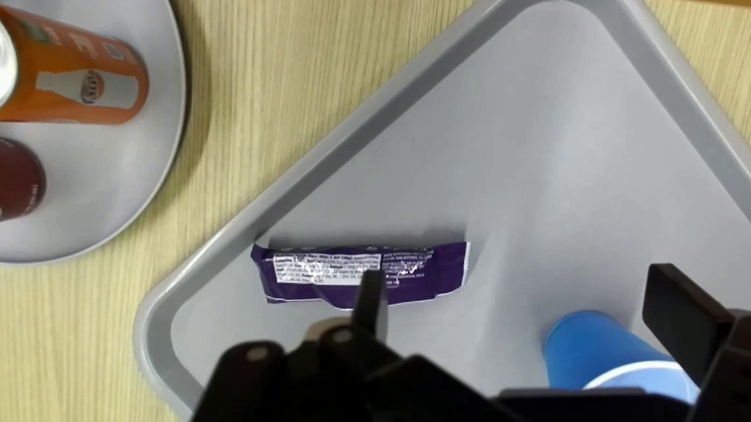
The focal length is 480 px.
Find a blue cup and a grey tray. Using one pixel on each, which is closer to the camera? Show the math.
Blue cup: pixel (596, 355), depth ≈ 26.4 cm
Grey tray: pixel (593, 164), depth ≈ 31.9 cm
Depths: 26.4 < 31.9
Answer: blue cup
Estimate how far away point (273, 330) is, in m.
0.351
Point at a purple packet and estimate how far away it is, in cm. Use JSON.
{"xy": [356, 259], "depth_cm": 31.9}
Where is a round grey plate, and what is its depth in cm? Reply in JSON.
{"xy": [105, 172], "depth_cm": 32.9}
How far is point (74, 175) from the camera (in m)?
0.331
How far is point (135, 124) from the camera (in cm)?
32.1
